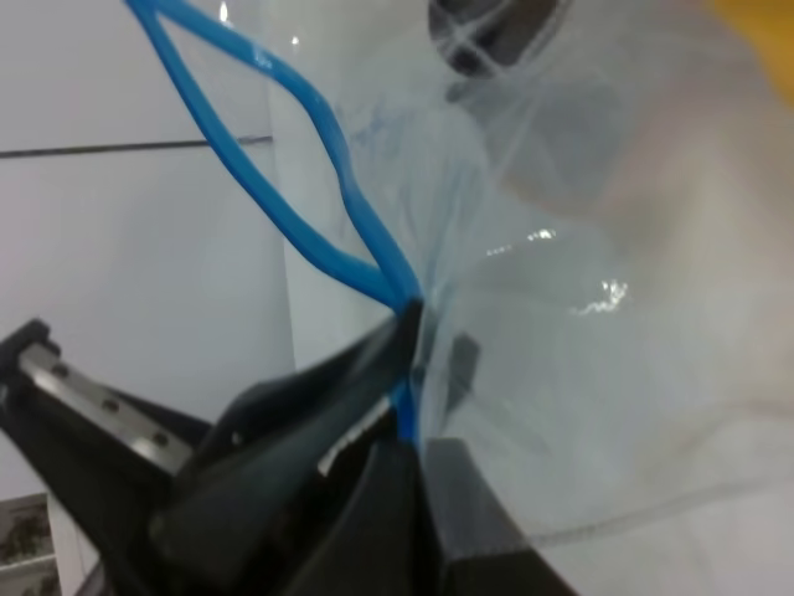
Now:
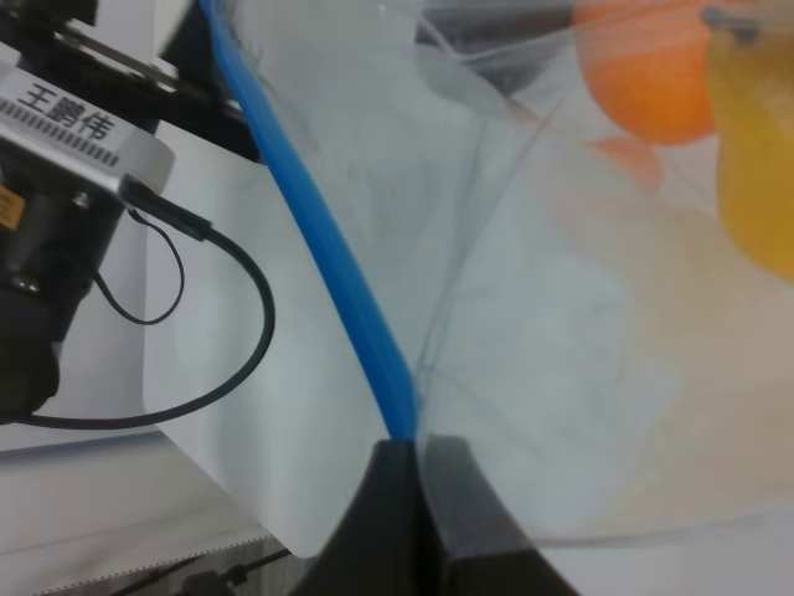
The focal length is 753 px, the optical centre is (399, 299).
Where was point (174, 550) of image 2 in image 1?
hidden
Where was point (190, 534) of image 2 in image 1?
hidden
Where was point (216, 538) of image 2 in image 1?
hidden
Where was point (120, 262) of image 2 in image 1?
[262, 273]
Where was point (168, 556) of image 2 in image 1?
hidden
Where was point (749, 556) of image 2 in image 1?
out of view
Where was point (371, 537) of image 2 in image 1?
on the gripper
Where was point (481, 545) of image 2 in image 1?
on the gripper
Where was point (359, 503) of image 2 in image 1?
on the gripper
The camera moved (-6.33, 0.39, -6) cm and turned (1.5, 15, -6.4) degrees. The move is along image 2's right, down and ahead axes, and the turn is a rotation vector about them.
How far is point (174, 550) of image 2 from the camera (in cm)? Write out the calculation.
In image 1: hidden, so can't triangulate
Estimated depth ≈ 151.8 cm
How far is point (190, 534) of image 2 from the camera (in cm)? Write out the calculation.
In image 1: hidden, so can't triangulate
Estimated depth ≈ 151.3 cm
